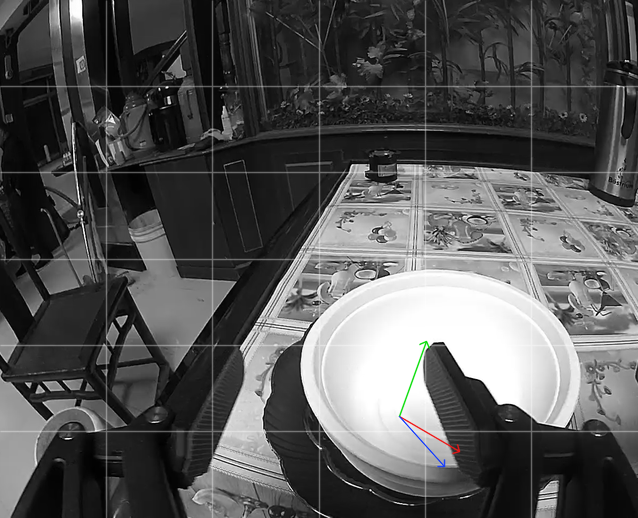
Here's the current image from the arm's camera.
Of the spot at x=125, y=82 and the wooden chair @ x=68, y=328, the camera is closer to the wooden chair @ x=68, y=328.
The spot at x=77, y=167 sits 1.591 m from the camera.
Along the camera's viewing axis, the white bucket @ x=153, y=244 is 1.777 m out.
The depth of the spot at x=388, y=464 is 0.108 m.
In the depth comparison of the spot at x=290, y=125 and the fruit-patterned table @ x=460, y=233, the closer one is the fruit-patterned table @ x=460, y=233.
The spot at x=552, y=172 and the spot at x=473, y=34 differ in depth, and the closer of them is the spot at x=552, y=172.
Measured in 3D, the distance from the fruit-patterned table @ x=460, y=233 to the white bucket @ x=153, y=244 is 1.795 m.
